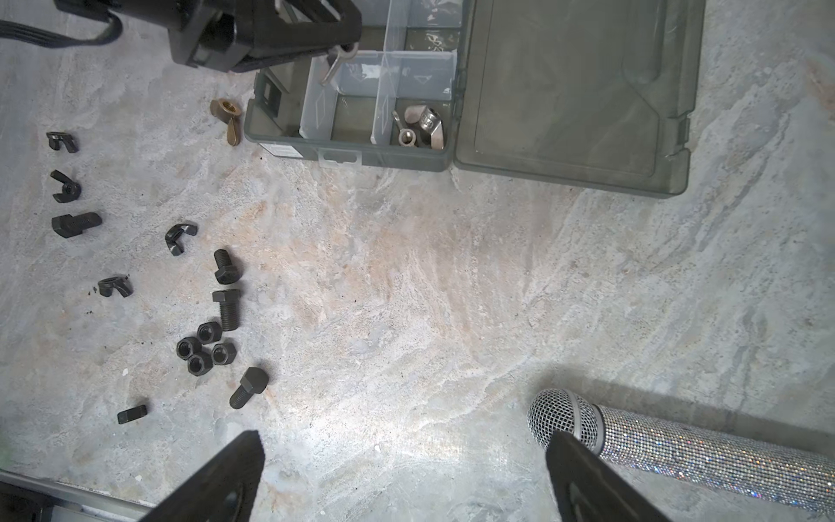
Pushing the brass wing nut at (228, 120) to the glittery microphone at (677, 447) moves it, in depth from the camera, closer
Direction to move the gripper sideways, away from the glittery microphone at (677, 447): left.
With the brass wing nut at (228, 120) as the reference, the glittery microphone at (677, 447) lies to the right in the picture.
Along the image's vertical axis, the glittery microphone at (677, 447) is displaced from the brass wing nut at (228, 120) in this direction: down.
